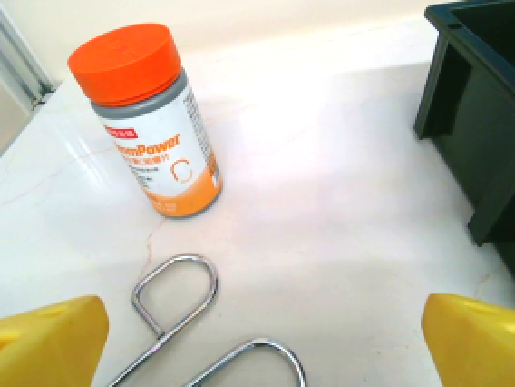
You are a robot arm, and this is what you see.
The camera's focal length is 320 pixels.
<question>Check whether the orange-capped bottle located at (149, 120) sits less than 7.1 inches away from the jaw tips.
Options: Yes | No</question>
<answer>Yes</answer>
